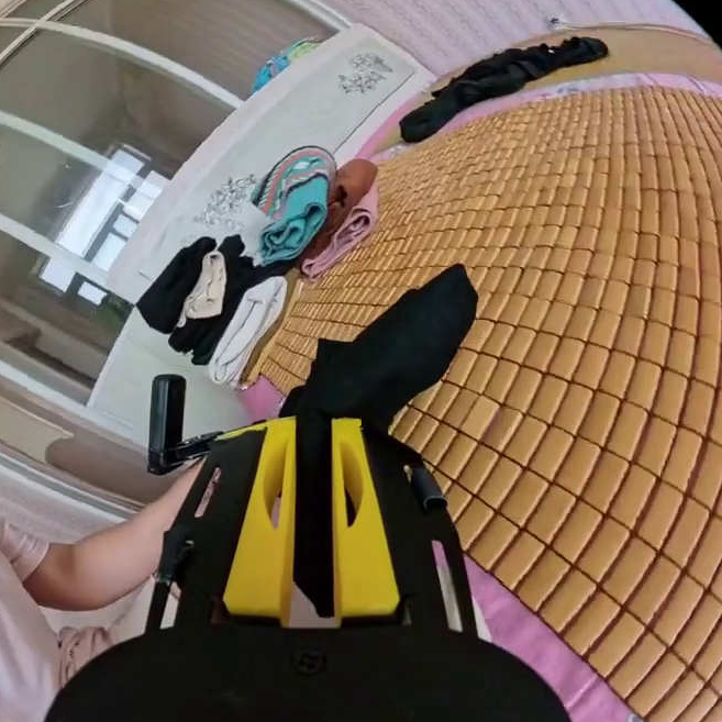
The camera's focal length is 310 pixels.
**Question:** Estimate the camera's range to the point at (x=399, y=585).
**Answer:** About 5.6 centimeters

**Question:** The point at (x=209, y=152) to the point at (x=566, y=250), how far?
**Answer:** About 124.5 centimeters

**Question:** Looking at this photo, what's the depth of the point at (x=209, y=152)?
**Answer:** About 97.4 centimeters

**Question:** Depth comparison between the point at (x=113, y=433) and the point at (x=263, y=551): which is farther?
**Answer:** The point at (x=113, y=433)

**Question:** Quick sanity check: the point at (x=539, y=237) more than 20 centimeters out from the camera? Answer yes or no.
**Answer:** Yes

